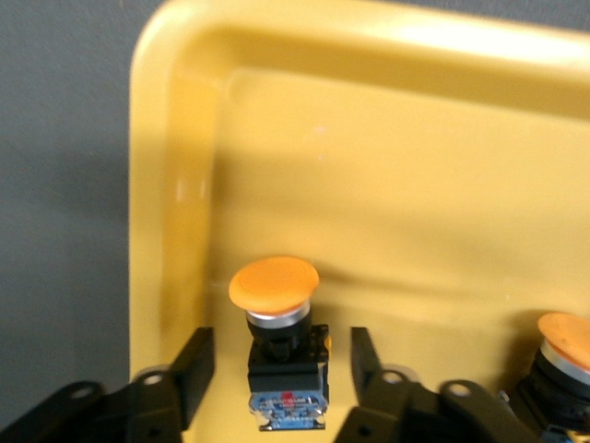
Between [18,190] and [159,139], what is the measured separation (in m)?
0.10

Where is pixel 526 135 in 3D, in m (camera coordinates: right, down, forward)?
(0.098, -0.038, 0.151)

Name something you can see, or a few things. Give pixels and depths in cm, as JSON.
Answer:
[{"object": "shallow yellow plastic tray", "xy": [415, 138], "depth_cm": 15.5}]

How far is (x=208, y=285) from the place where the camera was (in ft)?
0.60

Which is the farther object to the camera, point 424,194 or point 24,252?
point 24,252

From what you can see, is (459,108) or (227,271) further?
(227,271)

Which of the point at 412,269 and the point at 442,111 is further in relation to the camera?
the point at 412,269

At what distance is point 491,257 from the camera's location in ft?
0.55

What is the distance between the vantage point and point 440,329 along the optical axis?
18.1 centimetres

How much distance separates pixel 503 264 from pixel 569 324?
3.9 centimetres

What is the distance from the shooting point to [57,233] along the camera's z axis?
18.7cm

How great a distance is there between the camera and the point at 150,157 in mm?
136

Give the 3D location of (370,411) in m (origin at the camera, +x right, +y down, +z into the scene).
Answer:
(0.019, 0.048, 0.091)

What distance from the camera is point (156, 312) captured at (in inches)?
6.09

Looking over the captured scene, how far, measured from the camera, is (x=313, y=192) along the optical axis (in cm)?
16.6

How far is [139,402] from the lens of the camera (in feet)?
0.33

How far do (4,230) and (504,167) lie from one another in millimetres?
252

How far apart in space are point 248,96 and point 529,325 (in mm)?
175
